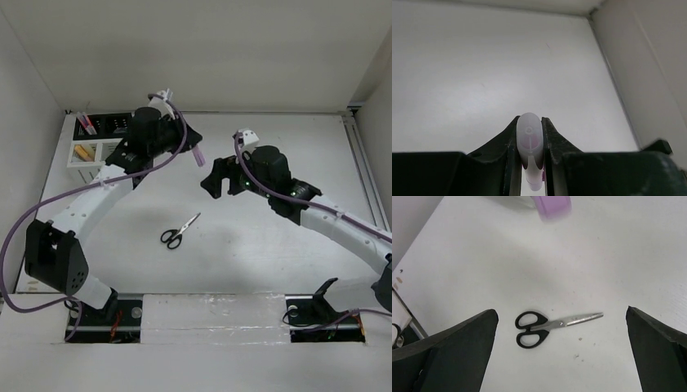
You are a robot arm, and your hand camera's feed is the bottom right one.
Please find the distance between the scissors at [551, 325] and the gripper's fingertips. 23.9cm
